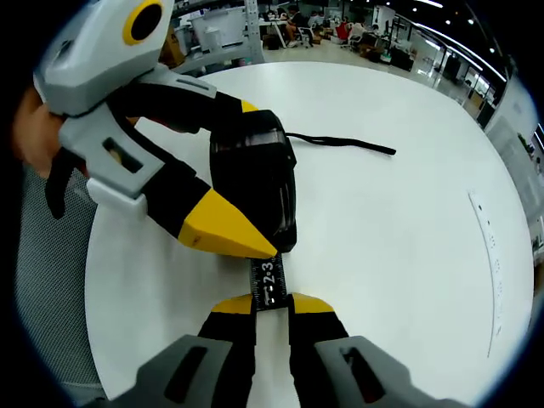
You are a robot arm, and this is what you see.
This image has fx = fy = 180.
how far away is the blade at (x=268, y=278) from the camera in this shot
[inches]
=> 4.4 in.
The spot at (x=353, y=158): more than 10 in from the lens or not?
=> No.
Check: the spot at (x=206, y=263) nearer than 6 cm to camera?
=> No.
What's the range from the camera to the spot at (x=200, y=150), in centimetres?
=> 20.5 cm.
